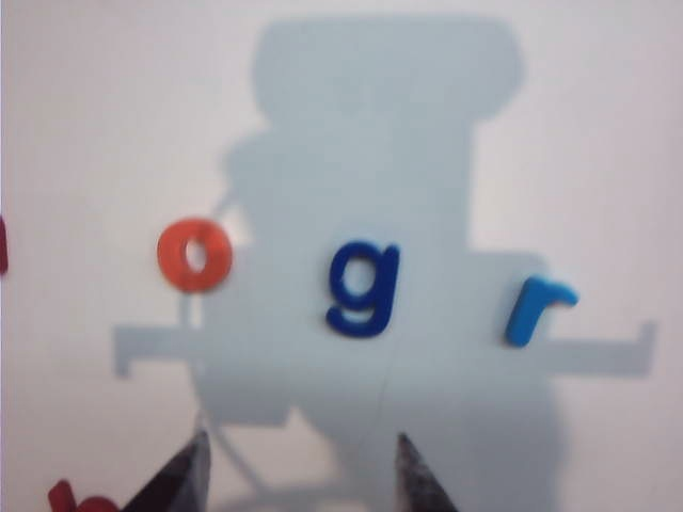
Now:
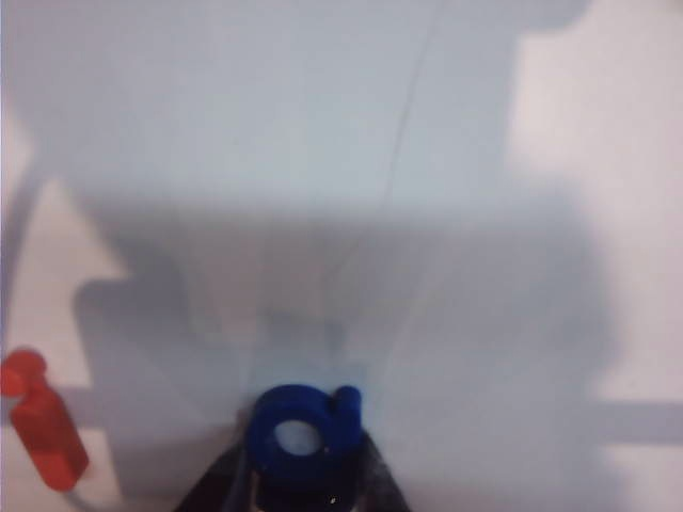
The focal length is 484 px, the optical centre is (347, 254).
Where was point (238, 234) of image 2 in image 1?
[315, 416]
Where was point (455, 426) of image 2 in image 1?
out of view
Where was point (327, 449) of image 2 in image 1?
out of view
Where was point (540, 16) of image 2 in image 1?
[447, 331]
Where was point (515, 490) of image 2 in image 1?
out of view
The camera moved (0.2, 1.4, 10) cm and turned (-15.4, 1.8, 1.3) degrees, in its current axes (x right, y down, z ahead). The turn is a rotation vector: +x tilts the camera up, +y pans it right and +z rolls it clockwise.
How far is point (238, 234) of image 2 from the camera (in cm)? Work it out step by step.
In image 1: (315, 416)
Lens distortion: small
Without the rotation = (315, 416) rotated by (15.4, -1.8, -1.3) degrees = (304, 281)
Shift in x = 304 - 238 = 66 px
Pixels from centre = 304 - 347 = -43 px
Depth = (focal length × move right - pixels from centre × move ahead) / shift = (484 × 0.2 - (-43) × 10) / 66 = (96.8 - (-430)) / 66 = 526.8 / 66 = 8.0 cm
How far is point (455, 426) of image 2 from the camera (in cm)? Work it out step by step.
In image 1: out of view, so can't triangulate
Depth by eye ≈ 9.8 cm
